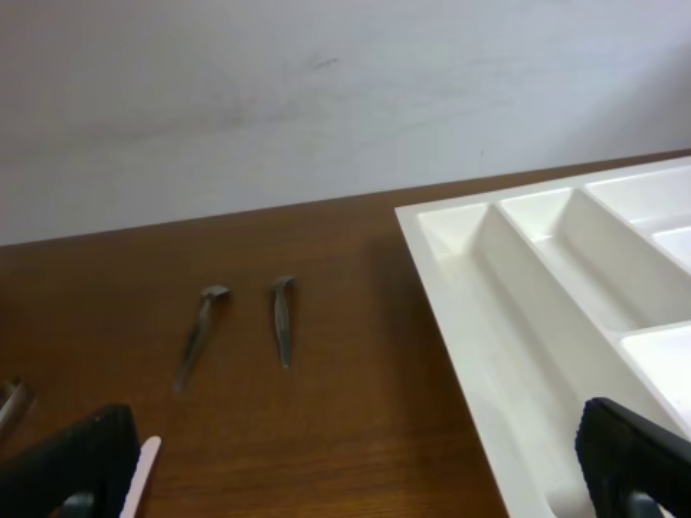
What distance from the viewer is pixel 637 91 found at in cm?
56.0

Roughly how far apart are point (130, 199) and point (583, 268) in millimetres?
563

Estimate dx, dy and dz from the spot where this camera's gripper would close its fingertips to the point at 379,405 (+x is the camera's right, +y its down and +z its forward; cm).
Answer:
(2.1, 6.5, 22.1)

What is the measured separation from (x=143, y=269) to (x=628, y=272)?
0.49 m

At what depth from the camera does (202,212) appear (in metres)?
0.65

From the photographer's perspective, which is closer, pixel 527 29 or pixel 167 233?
pixel 527 29

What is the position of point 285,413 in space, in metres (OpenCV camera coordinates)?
(-0.041, 0.106, 0.322)

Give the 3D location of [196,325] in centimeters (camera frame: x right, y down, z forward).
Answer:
(-13.4, 6.1, 42.7)

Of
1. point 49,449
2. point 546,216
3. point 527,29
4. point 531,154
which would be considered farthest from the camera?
point 531,154

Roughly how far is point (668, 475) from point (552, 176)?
58.1 centimetres

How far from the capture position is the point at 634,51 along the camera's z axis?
53.8 centimetres

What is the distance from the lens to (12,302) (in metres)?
0.53

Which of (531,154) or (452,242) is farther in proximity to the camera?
(531,154)

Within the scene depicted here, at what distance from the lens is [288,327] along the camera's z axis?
402 mm

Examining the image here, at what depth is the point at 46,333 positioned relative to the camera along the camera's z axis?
1.511 ft

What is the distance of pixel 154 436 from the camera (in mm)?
324

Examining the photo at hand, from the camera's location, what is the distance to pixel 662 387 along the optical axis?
280 mm

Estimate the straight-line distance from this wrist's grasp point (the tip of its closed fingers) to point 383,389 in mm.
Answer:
240

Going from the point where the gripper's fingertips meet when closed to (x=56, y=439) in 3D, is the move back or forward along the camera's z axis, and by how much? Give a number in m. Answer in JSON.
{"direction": "back", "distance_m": 0.019}

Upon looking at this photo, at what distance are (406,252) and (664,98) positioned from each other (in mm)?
395

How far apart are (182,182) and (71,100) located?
15.9cm

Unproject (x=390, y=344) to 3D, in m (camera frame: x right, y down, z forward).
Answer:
(0.036, 0.067, 0.365)

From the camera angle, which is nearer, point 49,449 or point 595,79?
point 49,449

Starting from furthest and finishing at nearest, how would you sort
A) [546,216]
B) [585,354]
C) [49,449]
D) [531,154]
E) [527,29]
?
[531,154] > [527,29] > [546,216] > [585,354] > [49,449]

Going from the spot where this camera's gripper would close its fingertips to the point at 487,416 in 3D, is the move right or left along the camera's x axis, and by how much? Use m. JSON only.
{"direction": "right", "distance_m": 0.069}

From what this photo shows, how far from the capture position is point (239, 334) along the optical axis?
0.41m

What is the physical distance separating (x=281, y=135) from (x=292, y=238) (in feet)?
0.46
